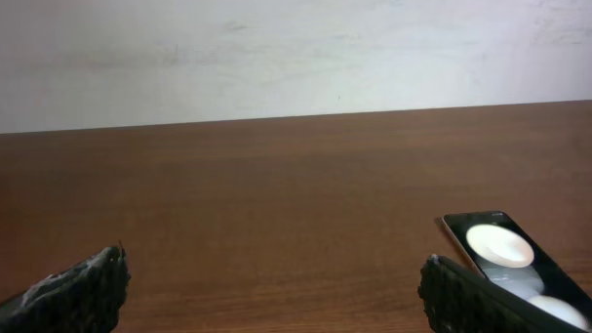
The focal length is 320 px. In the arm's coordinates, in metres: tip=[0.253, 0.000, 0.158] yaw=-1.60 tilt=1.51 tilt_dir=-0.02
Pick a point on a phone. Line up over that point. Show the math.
Phone: at (508, 259)
Going straight down, the gripper lands: below the image
Offset right in the image ≈ 0.207 m
Offset up in the image ≈ 0.146 m
Image right, in the arm's axes = (cos(yaw), sin(yaw)) = (cos(-1.60), sin(-1.60)) = (-0.029, -1.000)
Image up, in the arm's axes = (-sin(yaw), cos(yaw)) = (1.000, -0.029)
Move = offset right × image right + offset up × image up = 0.207 × (-0.029, -1.000) + 0.146 × (1.000, -0.029) = (0.140, -0.211) m
Goal = tip + move = (0.253, 0.000) + (0.140, -0.211) = (0.393, -0.211) m
Distance to move = √(0.140² + (-0.211)²) = 0.253 m
Lined up already (within 0.02 m)? 0.253 ≥ 0.02, so no
